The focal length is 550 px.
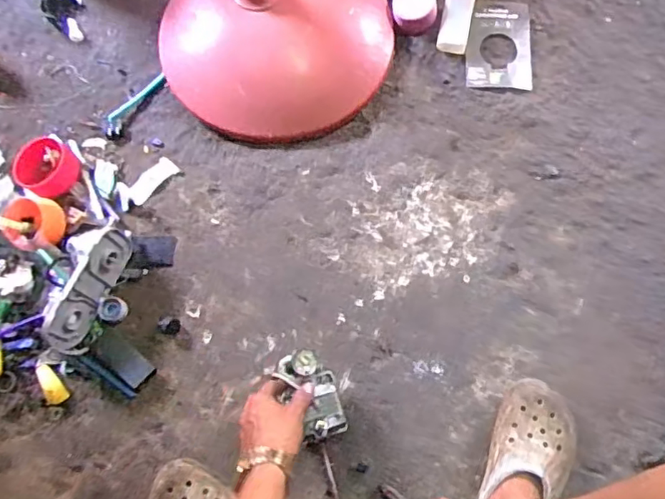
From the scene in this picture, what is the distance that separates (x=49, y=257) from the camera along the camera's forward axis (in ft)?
2.707

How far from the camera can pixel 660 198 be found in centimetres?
85.2

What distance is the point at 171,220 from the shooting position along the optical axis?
35.69 inches

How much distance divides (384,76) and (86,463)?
0.752 metres

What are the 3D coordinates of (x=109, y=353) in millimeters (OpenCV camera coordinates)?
(-312, 148, 818)

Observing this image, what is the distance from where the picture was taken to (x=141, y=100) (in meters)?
0.972

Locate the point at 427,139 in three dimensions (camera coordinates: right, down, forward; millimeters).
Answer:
(162, -187, 929)

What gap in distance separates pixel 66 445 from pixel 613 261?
0.836 meters

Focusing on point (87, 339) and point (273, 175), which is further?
point (273, 175)

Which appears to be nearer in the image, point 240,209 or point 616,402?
point 616,402

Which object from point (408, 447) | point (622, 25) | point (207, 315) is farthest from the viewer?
point (622, 25)

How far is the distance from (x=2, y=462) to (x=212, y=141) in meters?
0.544

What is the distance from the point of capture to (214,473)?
2.482 feet

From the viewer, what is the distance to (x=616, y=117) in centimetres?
92.6

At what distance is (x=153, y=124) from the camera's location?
0.965 metres

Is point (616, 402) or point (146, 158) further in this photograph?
point (146, 158)

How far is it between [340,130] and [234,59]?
0.681ft

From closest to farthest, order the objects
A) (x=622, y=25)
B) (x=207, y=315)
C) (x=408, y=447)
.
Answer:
1. (x=408, y=447)
2. (x=207, y=315)
3. (x=622, y=25)

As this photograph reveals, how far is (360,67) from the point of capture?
0.971 meters

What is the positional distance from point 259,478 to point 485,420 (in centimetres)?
35.2

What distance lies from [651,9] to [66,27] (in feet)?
3.413

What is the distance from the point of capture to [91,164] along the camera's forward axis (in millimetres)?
922

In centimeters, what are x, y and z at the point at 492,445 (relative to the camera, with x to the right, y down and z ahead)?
(21.9, 26.8, 73.5)
